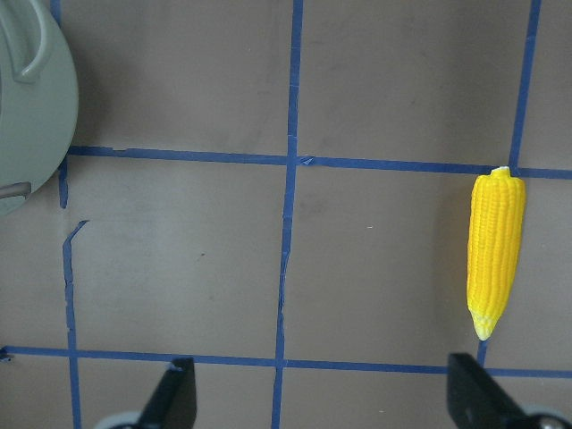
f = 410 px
the surface at column 157, row 96 distance to camera = 42.8 centimeters.
the surface at column 509, row 393 distance from lens = 50.1 centimeters.
depth at the surface at column 290, row 167 = 44.3 centimeters.
the surface at column 98, row 401 depth from viewpoint = 50.3 centimeters.
